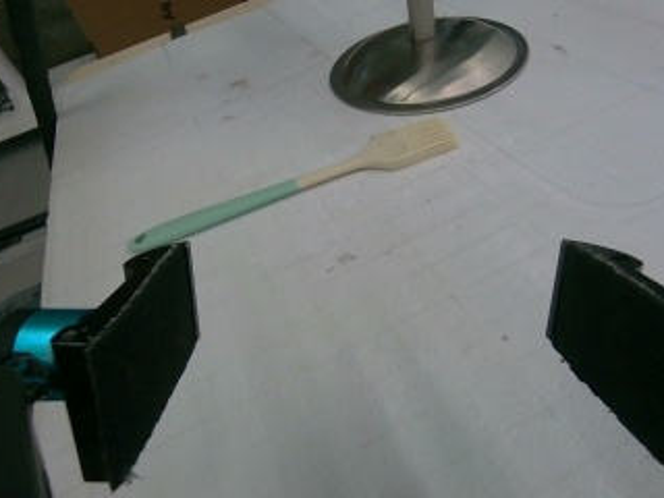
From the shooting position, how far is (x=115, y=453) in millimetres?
67

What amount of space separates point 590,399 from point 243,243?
176mm

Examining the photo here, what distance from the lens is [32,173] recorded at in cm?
169.5

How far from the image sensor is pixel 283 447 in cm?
16.9

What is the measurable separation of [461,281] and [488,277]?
0.039 feet

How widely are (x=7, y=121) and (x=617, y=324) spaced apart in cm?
240.3

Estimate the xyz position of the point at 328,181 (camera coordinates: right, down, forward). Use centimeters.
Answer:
(-0.2, -4.1, 27.2)

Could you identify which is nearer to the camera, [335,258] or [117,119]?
[335,258]

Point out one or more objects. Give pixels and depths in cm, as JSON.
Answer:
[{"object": "brush", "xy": [277, 191], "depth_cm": 27.0}]

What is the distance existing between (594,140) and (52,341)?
10.68 inches

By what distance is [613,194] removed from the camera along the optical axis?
220mm

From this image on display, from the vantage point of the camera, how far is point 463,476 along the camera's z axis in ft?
0.493

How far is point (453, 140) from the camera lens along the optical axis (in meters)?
0.267

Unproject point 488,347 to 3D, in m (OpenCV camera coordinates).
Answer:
(0.062, 0.039, 0.179)

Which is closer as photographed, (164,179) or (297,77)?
(164,179)

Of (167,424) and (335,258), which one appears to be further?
(335,258)

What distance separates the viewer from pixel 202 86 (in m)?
0.405

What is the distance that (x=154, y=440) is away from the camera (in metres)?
0.182
